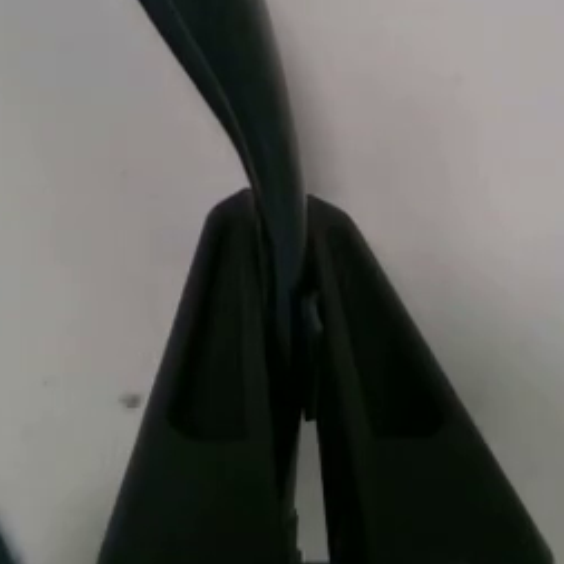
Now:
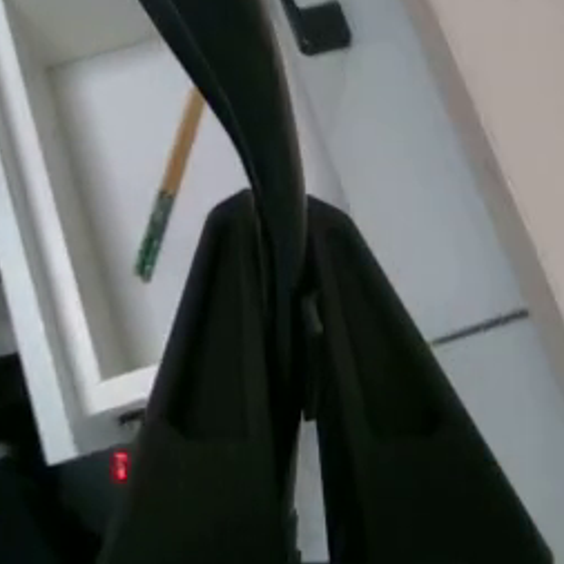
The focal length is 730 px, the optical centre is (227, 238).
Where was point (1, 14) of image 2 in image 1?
out of view
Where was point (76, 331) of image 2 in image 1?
out of view
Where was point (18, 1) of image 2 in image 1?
out of view
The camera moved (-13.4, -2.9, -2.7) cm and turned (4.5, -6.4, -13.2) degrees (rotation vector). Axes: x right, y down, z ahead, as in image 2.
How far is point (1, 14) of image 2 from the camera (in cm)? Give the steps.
Same point in image 1: out of view, so can't triangulate
Estimated depth ≈ 48.5 cm
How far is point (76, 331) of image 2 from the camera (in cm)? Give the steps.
Same point in image 1: out of view, so can't triangulate
Estimated depth ≈ 43.5 cm
